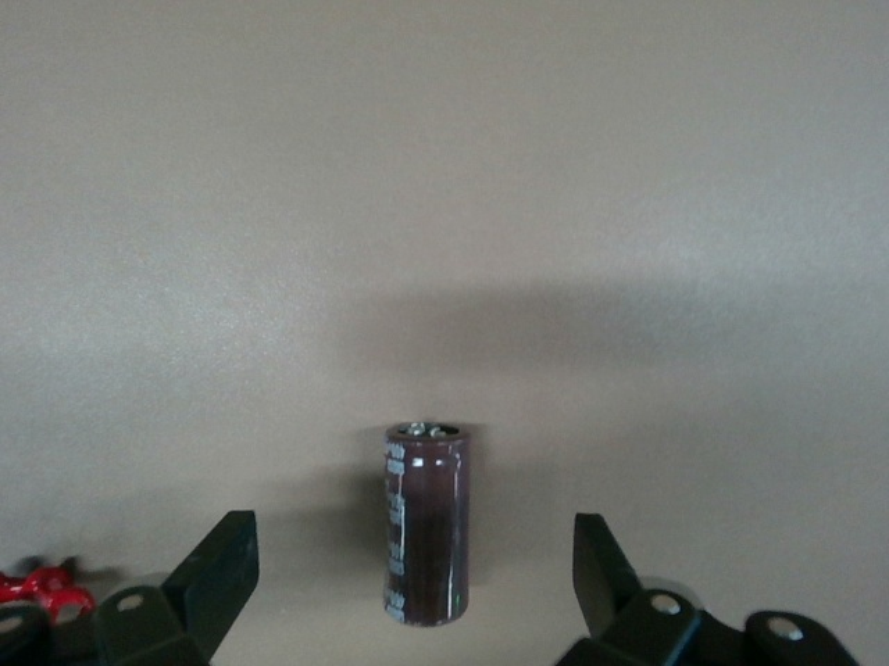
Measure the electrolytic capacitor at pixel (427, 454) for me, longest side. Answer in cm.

6.5 cm

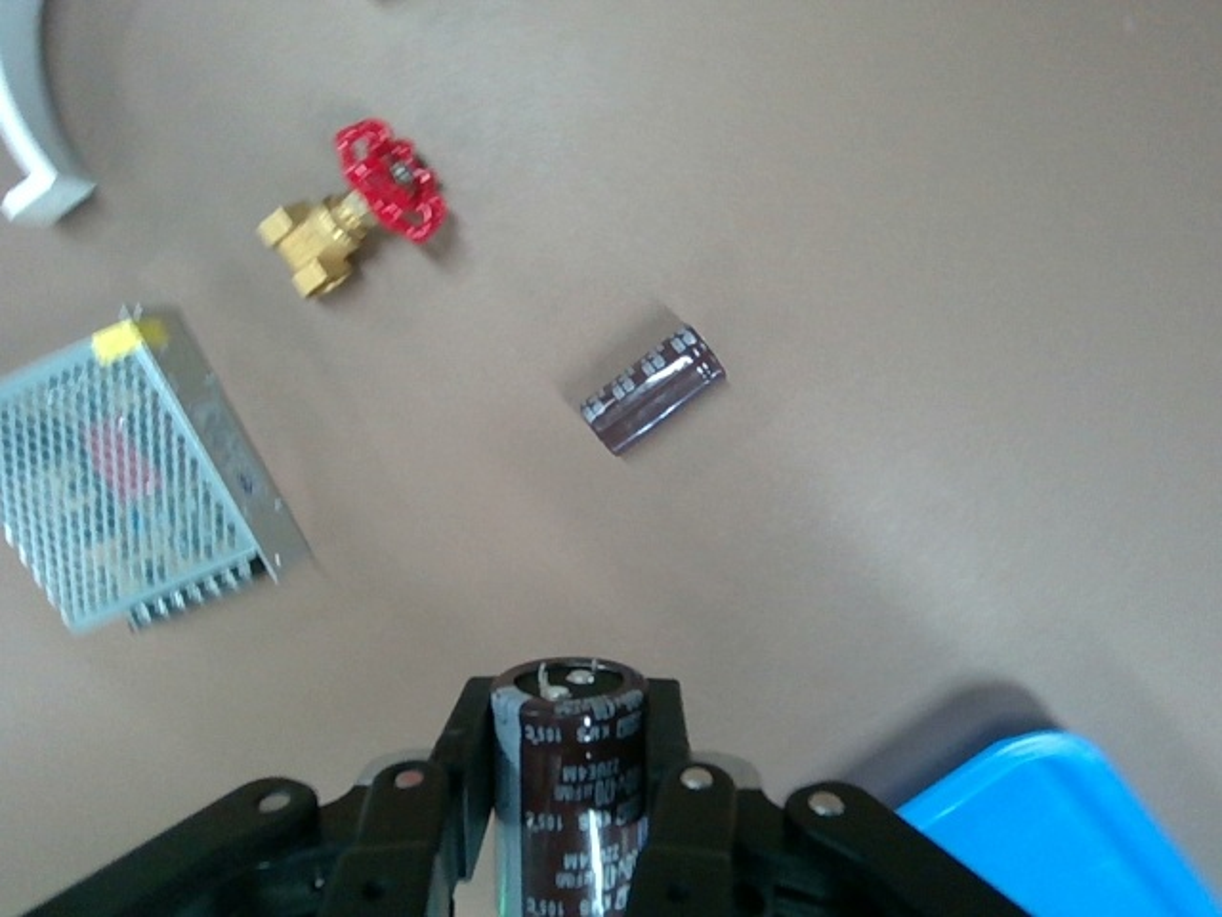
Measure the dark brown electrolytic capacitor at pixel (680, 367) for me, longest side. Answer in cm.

6.0 cm

